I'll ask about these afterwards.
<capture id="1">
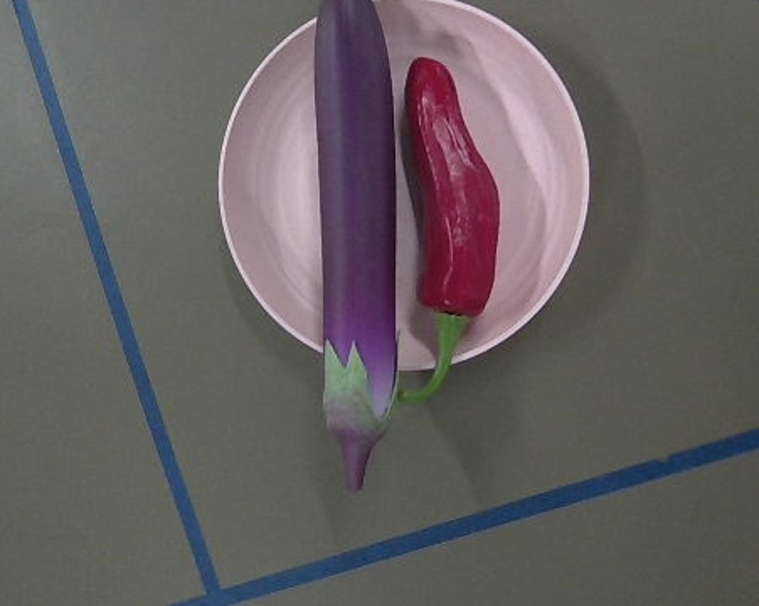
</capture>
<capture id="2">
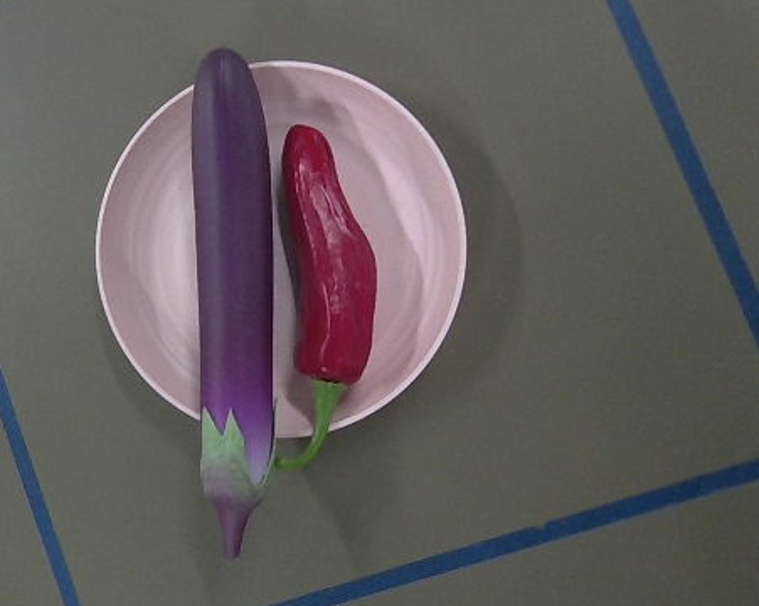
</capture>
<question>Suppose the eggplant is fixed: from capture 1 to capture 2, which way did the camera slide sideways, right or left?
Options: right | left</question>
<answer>right</answer>
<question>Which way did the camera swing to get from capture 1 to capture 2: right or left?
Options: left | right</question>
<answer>right</answer>
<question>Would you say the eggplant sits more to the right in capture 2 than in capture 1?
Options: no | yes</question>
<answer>no</answer>
